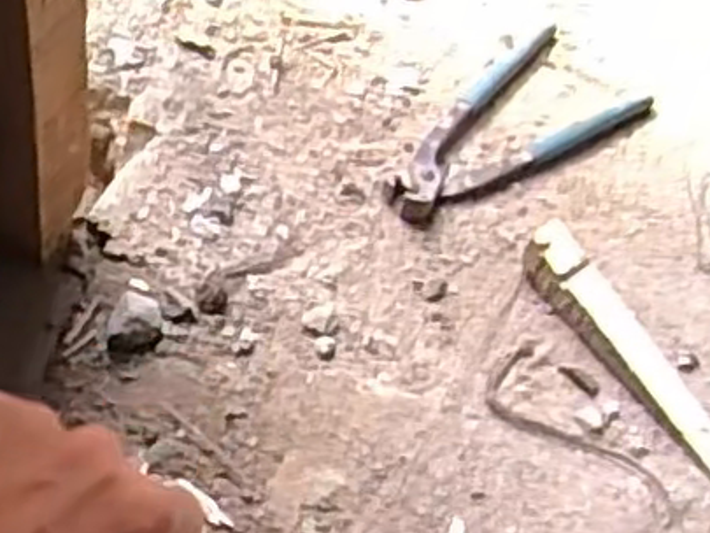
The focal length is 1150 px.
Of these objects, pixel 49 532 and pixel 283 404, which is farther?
pixel 283 404

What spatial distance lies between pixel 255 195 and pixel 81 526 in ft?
1.601

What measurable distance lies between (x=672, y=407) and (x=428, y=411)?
0.157m

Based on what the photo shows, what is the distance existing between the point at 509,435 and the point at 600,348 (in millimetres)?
91

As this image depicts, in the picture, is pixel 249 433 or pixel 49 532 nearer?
pixel 49 532

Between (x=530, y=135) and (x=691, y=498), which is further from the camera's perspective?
(x=530, y=135)

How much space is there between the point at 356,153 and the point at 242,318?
16.6 cm

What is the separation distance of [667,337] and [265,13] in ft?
1.258

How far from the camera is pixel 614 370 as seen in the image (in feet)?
2.451

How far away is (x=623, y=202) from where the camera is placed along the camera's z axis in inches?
32.91

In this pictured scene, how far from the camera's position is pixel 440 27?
3.005ft

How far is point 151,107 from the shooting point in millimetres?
823

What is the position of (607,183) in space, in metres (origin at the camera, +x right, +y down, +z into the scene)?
(0.180, -0.059, 0.845)

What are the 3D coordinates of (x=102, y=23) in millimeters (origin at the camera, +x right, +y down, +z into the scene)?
(-191, -184, 870)

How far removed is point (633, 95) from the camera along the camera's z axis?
0.890 meters

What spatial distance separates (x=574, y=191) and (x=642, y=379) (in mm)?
157

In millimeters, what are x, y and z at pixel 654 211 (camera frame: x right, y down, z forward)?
(211, -39, 837)

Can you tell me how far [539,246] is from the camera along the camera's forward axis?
75.9 centimetres

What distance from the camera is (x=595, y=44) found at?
929mm

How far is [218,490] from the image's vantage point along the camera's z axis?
65.9cm

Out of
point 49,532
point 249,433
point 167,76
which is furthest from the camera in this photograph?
point 167,76

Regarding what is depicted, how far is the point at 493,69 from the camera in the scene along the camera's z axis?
894 millimetres

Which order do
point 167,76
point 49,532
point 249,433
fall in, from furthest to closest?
point 167,76, point 249,433, point 49,532
